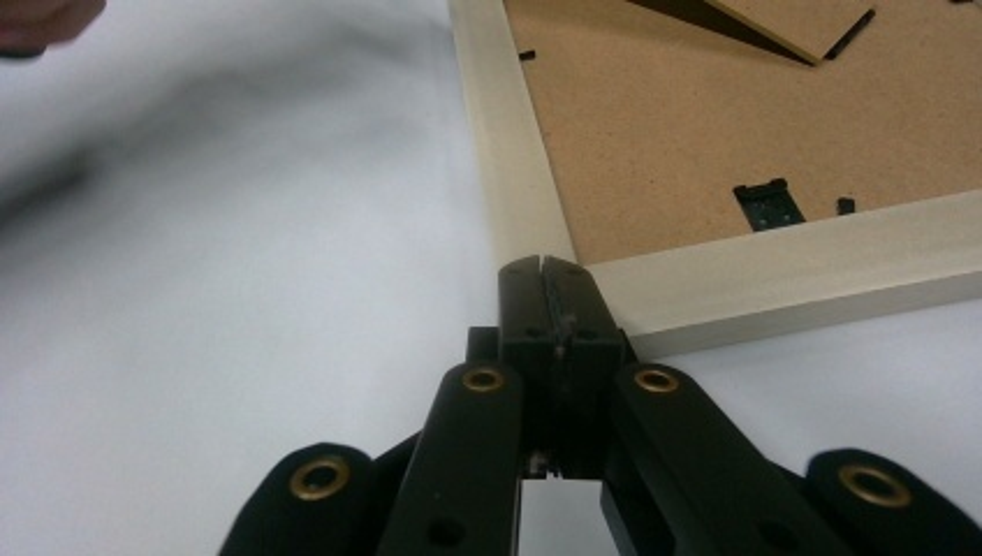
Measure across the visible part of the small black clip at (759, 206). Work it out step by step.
Real size ~ 1.6 cm
Edge pixels: (741, 210), (793, 200)
Size in pixels = sqrt((793 - 741)**2 + (210 - 200)**2) = 53 px
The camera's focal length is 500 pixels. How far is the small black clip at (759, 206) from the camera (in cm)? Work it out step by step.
Distance from the camera = focal length * real size / size in pixels = 500 * 1.6 / 53 = 15.1 cm
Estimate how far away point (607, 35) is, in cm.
21.0
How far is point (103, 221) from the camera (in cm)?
20.1
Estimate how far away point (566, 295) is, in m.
0.091
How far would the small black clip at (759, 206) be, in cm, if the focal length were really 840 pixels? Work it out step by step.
Distance from the camera = focal length * real size / size in pixels = 840 * 1.6 / 53 = 25.4 cm
